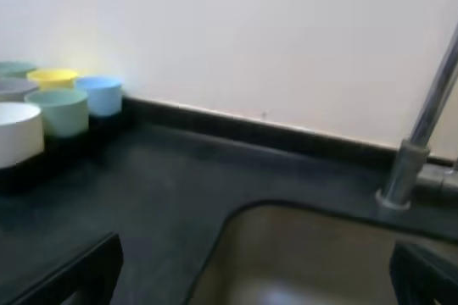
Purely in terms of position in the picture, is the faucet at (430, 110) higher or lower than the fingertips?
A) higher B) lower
A) higher
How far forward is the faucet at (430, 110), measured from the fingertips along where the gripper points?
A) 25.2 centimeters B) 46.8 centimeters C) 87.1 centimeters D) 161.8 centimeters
A) 25.2 centimeters
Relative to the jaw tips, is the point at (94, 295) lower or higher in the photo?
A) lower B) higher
A) lower
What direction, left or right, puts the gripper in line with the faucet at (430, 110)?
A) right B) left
A) right
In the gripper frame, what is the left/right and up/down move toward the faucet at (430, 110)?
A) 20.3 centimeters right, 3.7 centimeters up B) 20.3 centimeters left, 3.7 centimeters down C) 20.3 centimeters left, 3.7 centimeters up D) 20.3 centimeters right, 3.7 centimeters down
D) 20.3 centimeters right, 3.7 centimeters down
